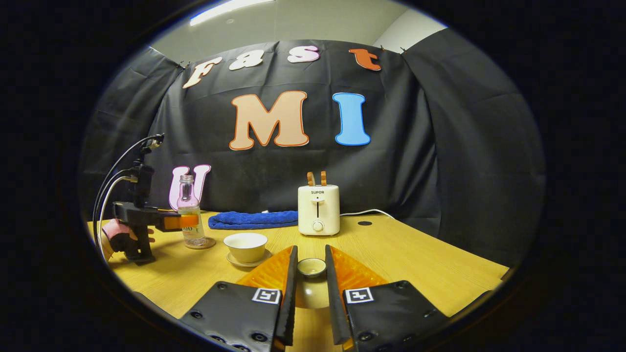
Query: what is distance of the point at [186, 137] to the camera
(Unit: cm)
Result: 70.5 cm.
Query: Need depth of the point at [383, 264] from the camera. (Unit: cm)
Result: 24.1 cm.
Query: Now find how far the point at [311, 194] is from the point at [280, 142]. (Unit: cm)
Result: 38.1 cm.
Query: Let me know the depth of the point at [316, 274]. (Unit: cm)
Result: 10.7 cm.
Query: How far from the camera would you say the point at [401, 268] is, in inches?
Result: 8.3 in.
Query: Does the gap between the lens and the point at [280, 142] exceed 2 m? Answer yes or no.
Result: No.
